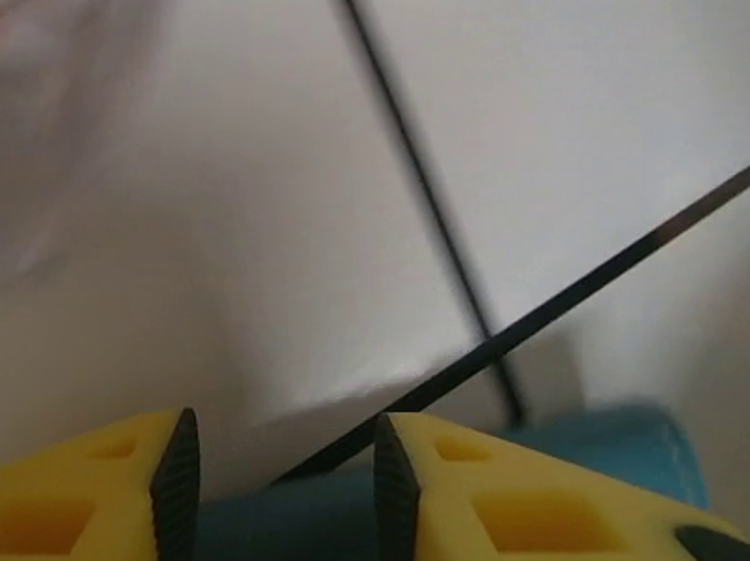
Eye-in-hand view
Before approaching the teal card holder at [630, 456], the arm must first move 5.1 cm right and 1.4 cm down.
The teal card holder at [630, 456] lies ahead of the gripper tips, along the gripper axis, by 1.1 cm.
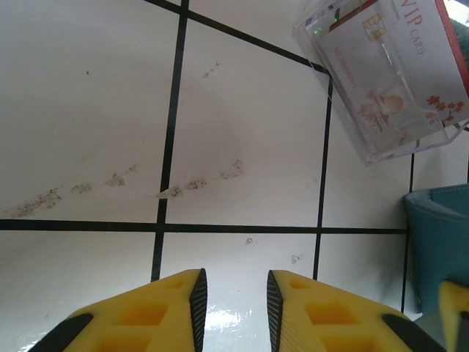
Before approaching the pale credit card at [396, 66], the arm must first move 9.0 cm right and 5.7 cm up.
The pale credit card at [396, 66] lies ahead of the gripper tips, along the gripper axis, by 10.3 cm.
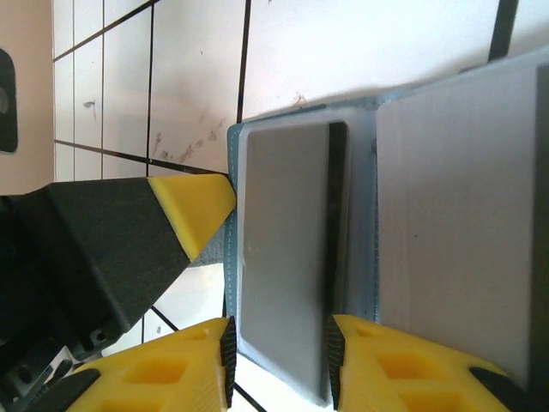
Before approaching the dark grey flat card at [283, 257], the arm must first move 0.1 cm right and 0.6 cm up.
The dark grey flat card at [283, 257] lies ahead of the gripper tips, along the gripper axis, by 2.8 cm.
